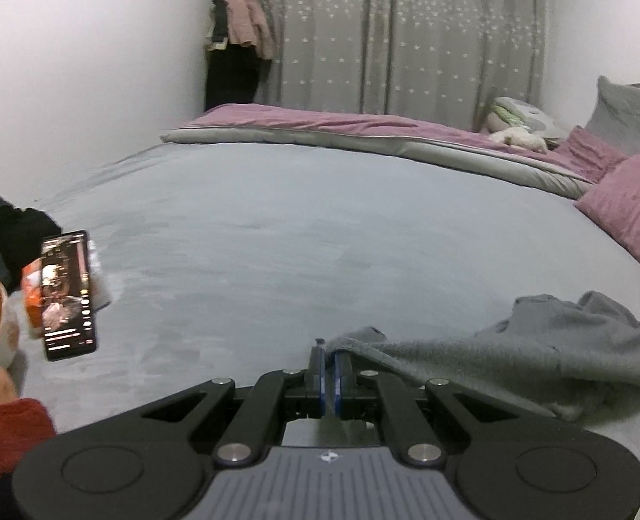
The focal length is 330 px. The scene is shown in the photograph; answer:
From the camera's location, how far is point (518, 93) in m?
1.969

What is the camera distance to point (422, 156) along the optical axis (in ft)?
3.486

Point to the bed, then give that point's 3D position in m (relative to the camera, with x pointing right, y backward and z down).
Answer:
(282, 240), at (-0.060, -0.522, -0.031)

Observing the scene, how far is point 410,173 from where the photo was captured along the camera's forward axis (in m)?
0.922

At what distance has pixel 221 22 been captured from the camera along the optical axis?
1.921m

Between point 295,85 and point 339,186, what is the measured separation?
1980mm

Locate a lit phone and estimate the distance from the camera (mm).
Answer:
(67,295), 301 mm

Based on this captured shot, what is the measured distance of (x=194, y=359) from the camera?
299 millimetres

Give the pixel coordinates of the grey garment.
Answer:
(521, 349)

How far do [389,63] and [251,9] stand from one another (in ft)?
3.881

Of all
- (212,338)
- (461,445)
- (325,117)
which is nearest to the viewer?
(461,445)

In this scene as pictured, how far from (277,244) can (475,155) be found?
855 millimetres

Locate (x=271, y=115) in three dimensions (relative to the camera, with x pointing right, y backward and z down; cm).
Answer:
(-21.2, -131.7, -63.5)

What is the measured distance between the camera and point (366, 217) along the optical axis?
2.025 feet

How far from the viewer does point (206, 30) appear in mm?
2007

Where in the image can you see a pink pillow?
(635, 214)

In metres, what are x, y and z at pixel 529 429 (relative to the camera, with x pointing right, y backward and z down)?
(0.050, -0.058, 0.040)

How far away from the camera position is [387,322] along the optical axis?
1.194 ft

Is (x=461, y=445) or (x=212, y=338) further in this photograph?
(x=212, y=338)

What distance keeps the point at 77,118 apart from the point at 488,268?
1.906 m

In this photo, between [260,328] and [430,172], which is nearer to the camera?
[260,328]
